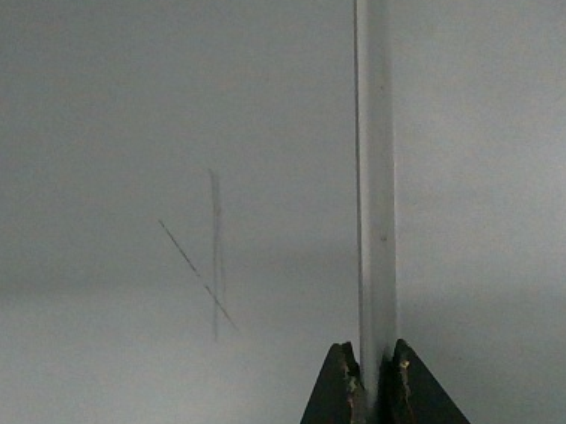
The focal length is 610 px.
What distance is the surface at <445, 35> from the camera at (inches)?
4.8 inches.
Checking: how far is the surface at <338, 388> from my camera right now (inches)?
3.3 inches.
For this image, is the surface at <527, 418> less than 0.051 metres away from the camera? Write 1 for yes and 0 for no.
0
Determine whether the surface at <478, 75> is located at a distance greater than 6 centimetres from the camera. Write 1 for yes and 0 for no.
1
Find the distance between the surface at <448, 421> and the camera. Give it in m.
0.076 metres.
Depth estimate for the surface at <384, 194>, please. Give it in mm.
117 millimetres.
